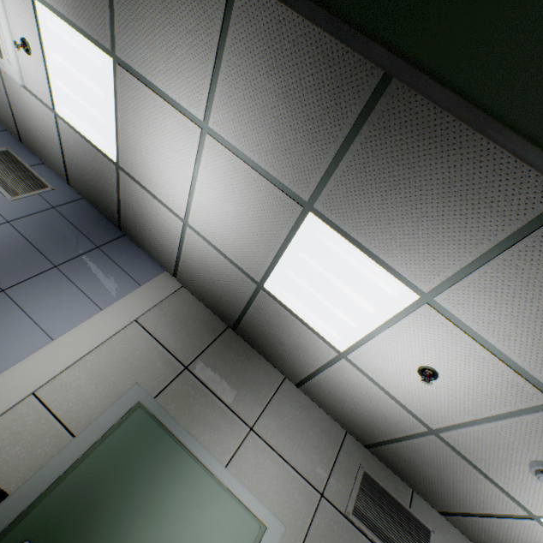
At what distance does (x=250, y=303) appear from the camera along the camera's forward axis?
291cm

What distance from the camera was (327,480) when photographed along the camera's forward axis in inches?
109

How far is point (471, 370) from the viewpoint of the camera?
190 cm

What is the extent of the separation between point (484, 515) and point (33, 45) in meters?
6.26

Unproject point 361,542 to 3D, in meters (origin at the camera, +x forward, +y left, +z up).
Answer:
(2.56, -0.84, -2.54)

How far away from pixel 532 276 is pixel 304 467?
2577mm

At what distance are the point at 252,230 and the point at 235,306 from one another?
3.46 feet

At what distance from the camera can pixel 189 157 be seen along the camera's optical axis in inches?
90.9

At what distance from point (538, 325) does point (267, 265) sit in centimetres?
183

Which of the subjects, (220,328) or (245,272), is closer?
(245,272)

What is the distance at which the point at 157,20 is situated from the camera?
1.85 m

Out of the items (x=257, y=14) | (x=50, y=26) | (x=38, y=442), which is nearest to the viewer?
(x=257, y=14)

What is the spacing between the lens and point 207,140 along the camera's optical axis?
2125 millimetres

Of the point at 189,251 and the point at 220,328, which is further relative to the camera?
the point at 220,328

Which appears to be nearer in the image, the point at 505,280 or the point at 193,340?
the point at 505,280

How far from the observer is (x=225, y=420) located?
9.03 feet

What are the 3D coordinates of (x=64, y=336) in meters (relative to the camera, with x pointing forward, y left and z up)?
(2.64, 2.00, -0.62)

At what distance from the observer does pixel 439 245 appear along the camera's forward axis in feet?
5.27

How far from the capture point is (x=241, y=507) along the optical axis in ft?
7.80

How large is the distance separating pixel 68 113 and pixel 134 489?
367 centimetres

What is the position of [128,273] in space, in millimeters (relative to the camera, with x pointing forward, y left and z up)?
(3312, 1734, -27)

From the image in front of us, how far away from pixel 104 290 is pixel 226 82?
2501 mm

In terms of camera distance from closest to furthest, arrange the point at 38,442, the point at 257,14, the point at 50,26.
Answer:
1. the point at 257,14
2. the point at 38,442
3. the point at 50,26
